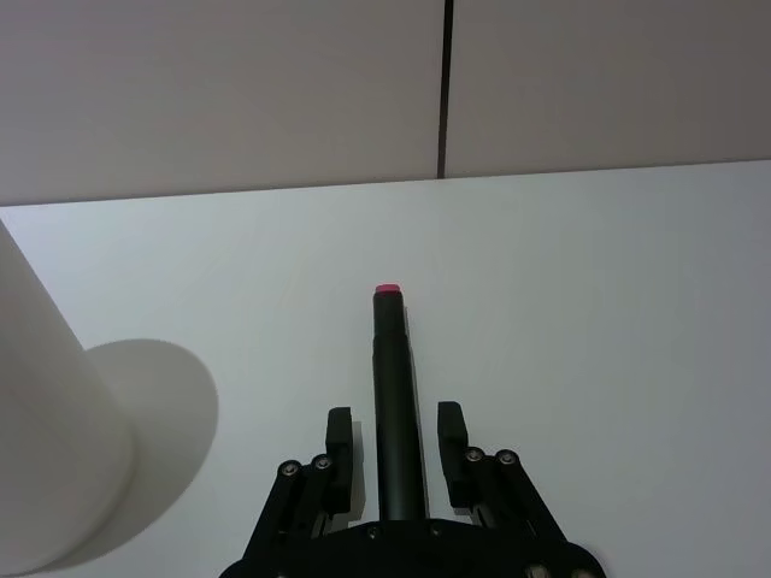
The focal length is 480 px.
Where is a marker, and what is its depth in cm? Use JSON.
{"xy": [400, 464], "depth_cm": 15.2}
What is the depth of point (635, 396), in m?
0.188
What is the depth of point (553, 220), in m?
0.257
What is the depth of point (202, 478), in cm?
17.5
